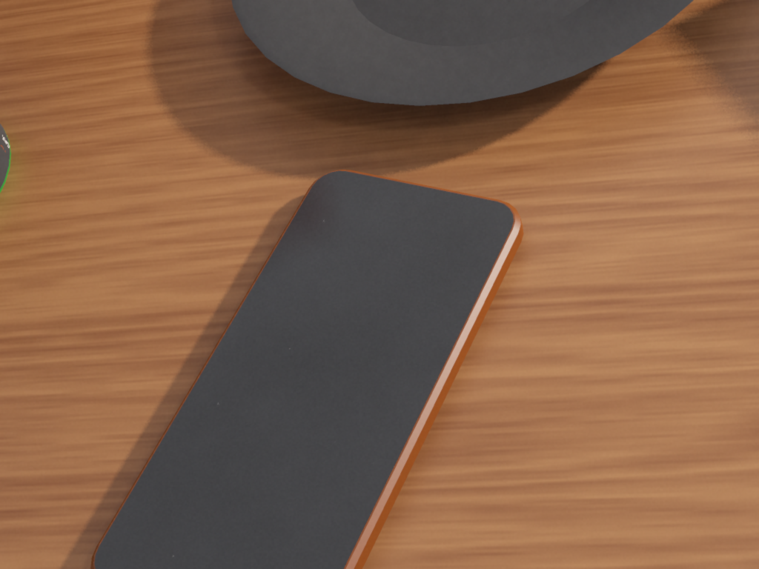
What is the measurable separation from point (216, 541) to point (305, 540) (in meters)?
0.027

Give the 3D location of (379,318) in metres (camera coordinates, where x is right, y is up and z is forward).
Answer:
(0.000, -0.010, 0.411)

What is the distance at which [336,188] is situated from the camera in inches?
17.63

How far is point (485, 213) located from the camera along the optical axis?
0.425 meters

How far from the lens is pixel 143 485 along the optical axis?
1.303 feet

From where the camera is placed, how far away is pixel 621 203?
424mm

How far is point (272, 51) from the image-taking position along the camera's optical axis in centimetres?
48.1

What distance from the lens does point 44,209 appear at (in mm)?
491

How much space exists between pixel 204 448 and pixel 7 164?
0.538 feet

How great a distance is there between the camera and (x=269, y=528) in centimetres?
37.7

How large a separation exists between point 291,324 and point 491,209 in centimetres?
7.3

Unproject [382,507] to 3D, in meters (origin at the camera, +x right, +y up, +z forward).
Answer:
(0.001, -0.062, 0.374)

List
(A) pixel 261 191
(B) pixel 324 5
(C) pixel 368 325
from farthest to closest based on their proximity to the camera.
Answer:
(B) pixel 324 5, (A) pixel 261 191, (C) pixel 368 325

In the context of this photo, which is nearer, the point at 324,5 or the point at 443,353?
the point at 443,353

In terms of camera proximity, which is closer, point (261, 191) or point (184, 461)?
point (184, 461)

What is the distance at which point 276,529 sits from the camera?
37.7cm

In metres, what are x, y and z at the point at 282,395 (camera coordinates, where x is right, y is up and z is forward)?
(-0.029, -0.033, 0.403)

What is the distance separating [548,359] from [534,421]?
0.021 metres

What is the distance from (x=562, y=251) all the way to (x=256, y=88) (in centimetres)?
14.6

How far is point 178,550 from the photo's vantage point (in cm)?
38.1

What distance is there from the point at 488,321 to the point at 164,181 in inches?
5.57

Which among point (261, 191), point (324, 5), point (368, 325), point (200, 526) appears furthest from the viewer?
point (324, 5)
